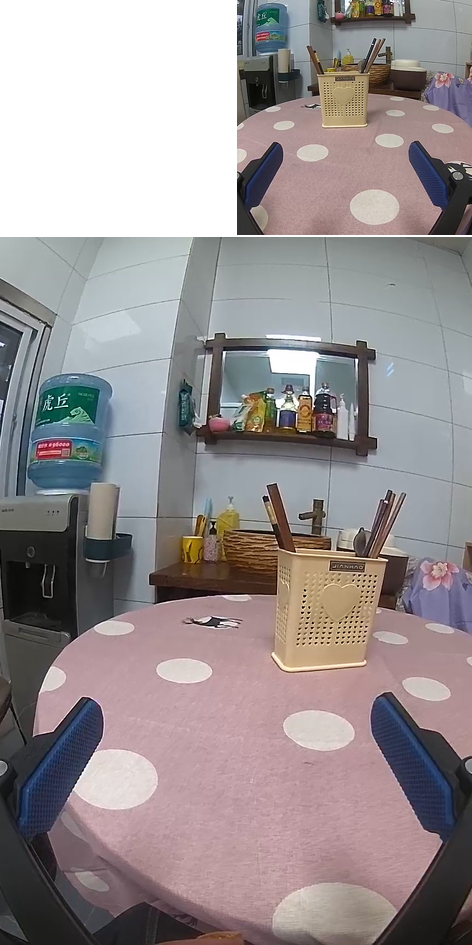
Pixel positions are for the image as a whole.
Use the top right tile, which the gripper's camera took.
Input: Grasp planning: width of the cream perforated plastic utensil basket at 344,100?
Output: 13.0 cm
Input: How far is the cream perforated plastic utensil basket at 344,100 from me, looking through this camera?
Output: 43.5 cm
